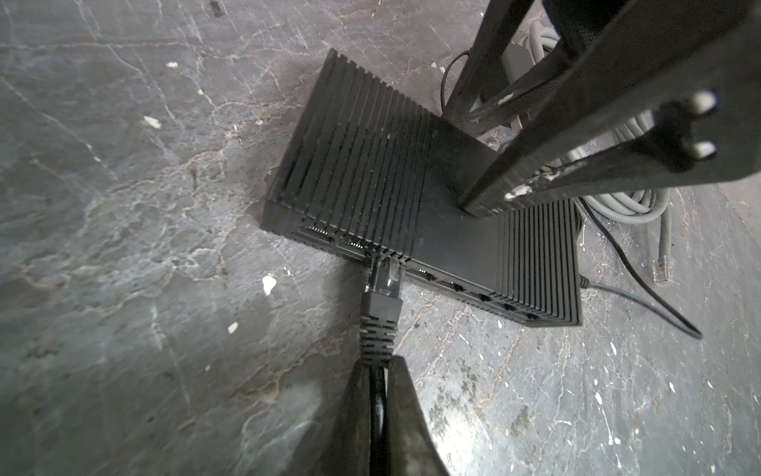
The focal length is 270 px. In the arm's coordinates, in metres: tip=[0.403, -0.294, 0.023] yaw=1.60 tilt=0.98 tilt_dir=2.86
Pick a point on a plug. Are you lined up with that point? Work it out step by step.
Plug: pixel (385, 280)
Going straight down, the gripper lands at: (377, 379)
Error right in the image ≈ -0.002 m
Error up in the image ≈ 0.030 m
Image right, in the arm's axes = (cos(yaw), sin(yaw)) = (cos(1.60), sin(1.60)) = (-0.029, 1.000)
Image up, in the arm's axes = (-sin(yaw), cos(yaw)) = (-1.000, -0.029)
Move = error right * image right + error up * image up = -0.002 * (-0.029, 1.000) + 0.030 * (-1.000, -0.029) = (-0.030, -0.003) m
New position = tip + move = (0.403, -0.294) + (-0.030, -0.003) = (0.373, -0.297) m
Length of the move = sqrt((-0.030)^2 + (-0.003)^2) = 0.030 m
Lined up (within 0.02 m)? 0.030 >= 0.02, so no
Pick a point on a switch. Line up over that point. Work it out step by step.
Switch: pixel (391, 165)
Going straight down, the gripper lands at: (377, 379)
Error right in the image ≈ -0.003 m
Error up in the image ≈ 0.070 m
Image right, in the arm's axes = (cos(yaw), sin(yaw)) = (cos(1.60), sin(1.60)) = (-0.029, 1.000)
Image up, in the arm's axes = (-sin(yaw), cos(yaw)) = (-1.000, -0.029)
Move = error right * image right + error up * image up = -0.003 * (-0.029, 1.000) + 0.070 * (-1.000, -0.029) = (-0.070, -0.005) m
New position = tip + move = (0.403, -0.294) + (-0.070, -0.005) = (0.333, -0.299) m
Length of the move = sqrt((-0.070)^2 + (-0.005)^2) = 0.070 m
Lined up already (within 0.02 m)? 0.070 >= 0.02, so no
